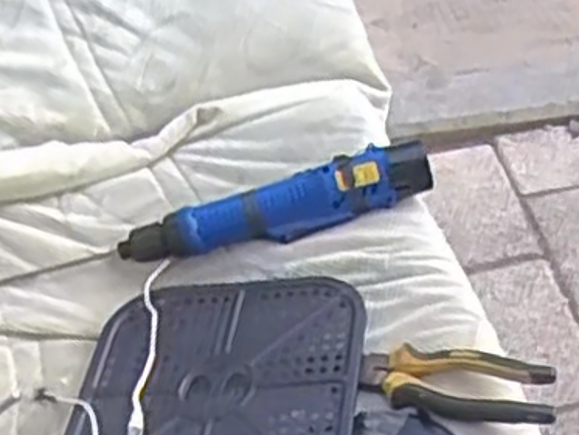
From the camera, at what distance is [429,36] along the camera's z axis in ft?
5.365

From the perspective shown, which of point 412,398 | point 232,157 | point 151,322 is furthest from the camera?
point 232,157

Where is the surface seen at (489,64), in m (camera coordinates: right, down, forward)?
(0.317, -0.243, 1.563)

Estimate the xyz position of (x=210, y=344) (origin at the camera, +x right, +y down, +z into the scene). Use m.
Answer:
(-0.061, 0.099, 0.787)

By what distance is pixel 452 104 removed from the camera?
146.3 centimetres

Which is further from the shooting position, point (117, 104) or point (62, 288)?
point (117, 104)

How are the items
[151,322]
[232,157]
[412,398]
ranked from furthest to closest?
[232,157]
[151,322]
[412,398]

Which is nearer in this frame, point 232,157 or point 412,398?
point 412,398

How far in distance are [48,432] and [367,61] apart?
0.465 m

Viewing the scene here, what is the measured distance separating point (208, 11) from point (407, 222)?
12.43 inches

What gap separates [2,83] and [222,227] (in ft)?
0.954

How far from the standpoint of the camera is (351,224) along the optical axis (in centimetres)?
84.2

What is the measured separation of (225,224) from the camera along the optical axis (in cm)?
84.8

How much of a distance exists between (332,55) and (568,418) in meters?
0.501

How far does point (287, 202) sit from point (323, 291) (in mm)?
90

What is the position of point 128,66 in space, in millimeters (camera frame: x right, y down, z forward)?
(-155, -147, 1000)

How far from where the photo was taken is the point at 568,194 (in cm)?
136.4

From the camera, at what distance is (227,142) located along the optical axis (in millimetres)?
937

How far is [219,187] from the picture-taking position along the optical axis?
91.5cm

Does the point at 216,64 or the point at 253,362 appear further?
the point at 216,64

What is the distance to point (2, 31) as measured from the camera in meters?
1.046

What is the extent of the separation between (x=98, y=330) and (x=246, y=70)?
0.956 ft

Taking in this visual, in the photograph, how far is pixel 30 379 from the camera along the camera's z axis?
79.7 cm
